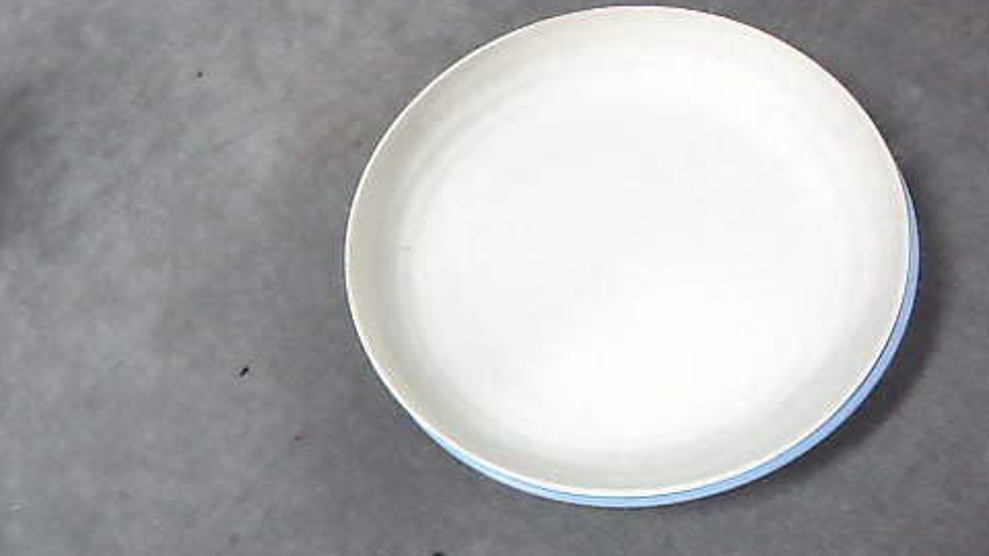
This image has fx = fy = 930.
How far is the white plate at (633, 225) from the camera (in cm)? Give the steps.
True size ≈ 19.9 cm
Opposite edges: (383, 380), (875, 134)
Size in the image = √((875 - 383)² + (380 - 134)²) = 550 px
Distance from the camera = focal length × true size / size in the image = 930 × 19.9 / 550 = 33.6 cm
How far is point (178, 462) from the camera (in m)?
0.392
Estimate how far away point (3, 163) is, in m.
0.499
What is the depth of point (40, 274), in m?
0.458
